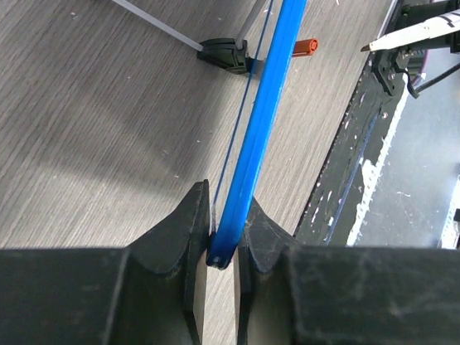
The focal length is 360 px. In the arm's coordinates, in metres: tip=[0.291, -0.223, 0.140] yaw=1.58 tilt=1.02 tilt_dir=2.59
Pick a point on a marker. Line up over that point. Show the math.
Marker: pixel (457, 21)
Spot straight below the gripper: (100, 164)
Gap right in the picture: about 0.111 m
Gap up in the picture: about 0.078 m
Picture right, in the arm's axes = (cos(yaw), sin(yaw)) = (cos(1.58), sin(1.58)) = (-0.009, 1.000)
Picture up, in the arm's axes = (-sin(yaw), cos(yaw)) = (-1.000, -0.009)
Move = gap right * picture right + gap up * picture up = 0.111 * (-0.009, 1.000) + 0.078 * (-1.000, -0.009) = (-0.079, 0.110) m
New position = tip + move = (0.291, -0.223) + (-0.079, 0.110) = (0.212, -0.113) m
Distance to move = sqrt((-0.079)^2 + 0.110^2) = 0.135 m
Lined up before moving (within 0.02 m)? 0.135 >= 0.02, so no
